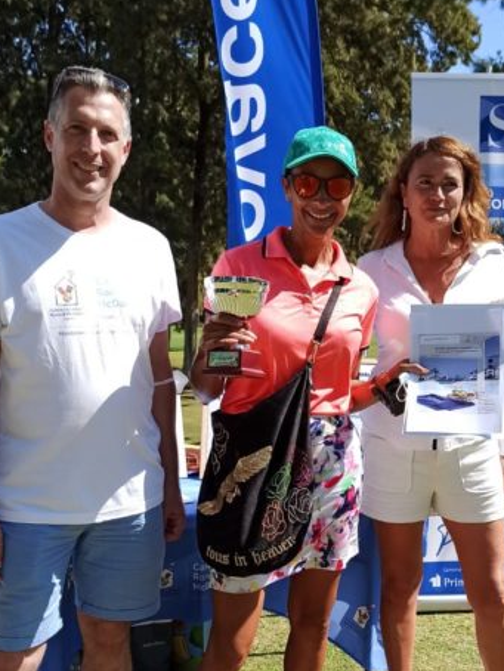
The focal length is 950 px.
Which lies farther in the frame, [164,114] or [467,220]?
[164,114]

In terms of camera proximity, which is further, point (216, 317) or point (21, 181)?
point (21, 181)

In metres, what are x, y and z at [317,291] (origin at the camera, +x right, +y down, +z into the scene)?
(0.18, -0.12, 2.62)

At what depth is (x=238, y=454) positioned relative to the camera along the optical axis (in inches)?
99.2

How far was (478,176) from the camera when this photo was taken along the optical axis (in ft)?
9.93

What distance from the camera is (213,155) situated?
52.8 ft

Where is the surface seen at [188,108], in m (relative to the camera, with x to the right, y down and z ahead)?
(-0.97, -3.55, 15.83)

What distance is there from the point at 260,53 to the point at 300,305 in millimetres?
2039

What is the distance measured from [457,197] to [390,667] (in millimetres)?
1606

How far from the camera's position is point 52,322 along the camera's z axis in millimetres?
2385

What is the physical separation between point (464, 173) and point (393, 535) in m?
1.17

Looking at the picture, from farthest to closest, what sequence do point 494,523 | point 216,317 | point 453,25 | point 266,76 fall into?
point 453,25 → point 266,76 → point 494,523 → point 216,317

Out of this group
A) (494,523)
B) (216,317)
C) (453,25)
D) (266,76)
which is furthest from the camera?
(453,25)

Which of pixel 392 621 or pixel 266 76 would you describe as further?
pixel 266 76

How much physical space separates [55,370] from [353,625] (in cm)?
183

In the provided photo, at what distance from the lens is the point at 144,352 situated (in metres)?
2.53

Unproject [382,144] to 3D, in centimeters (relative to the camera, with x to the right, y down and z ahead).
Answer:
(202, -290, 1495)

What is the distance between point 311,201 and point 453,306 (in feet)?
1.78

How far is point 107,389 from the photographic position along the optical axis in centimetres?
243

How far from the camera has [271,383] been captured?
2.55 m

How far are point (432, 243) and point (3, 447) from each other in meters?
1.46

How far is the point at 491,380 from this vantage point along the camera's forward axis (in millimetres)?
2840

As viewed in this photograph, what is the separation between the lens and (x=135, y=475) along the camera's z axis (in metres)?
2.50
